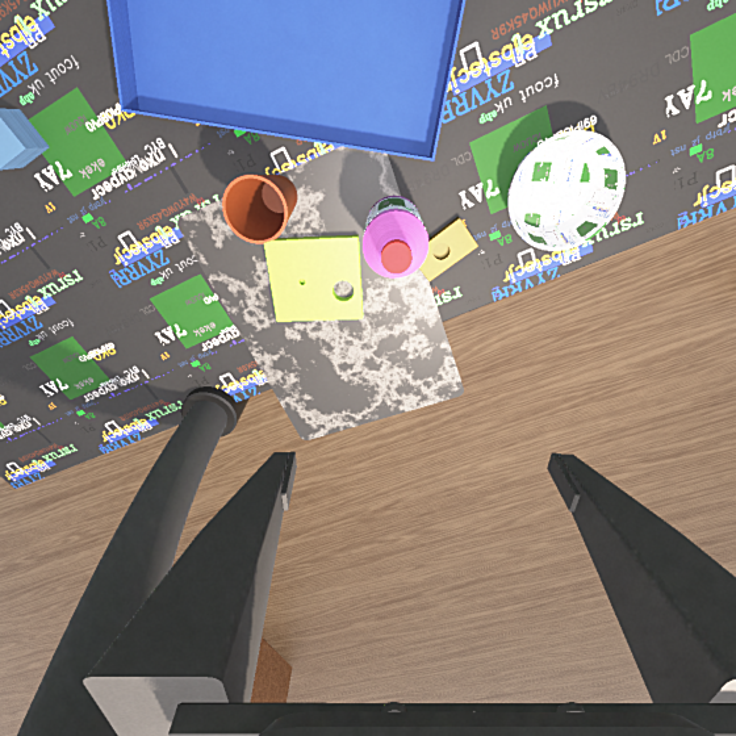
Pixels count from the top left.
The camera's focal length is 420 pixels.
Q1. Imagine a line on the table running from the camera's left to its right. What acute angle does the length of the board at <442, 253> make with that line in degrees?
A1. 39

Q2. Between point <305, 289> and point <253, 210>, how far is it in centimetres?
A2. 12

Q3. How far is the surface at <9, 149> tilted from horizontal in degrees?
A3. 1

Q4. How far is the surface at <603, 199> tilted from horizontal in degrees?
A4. 76

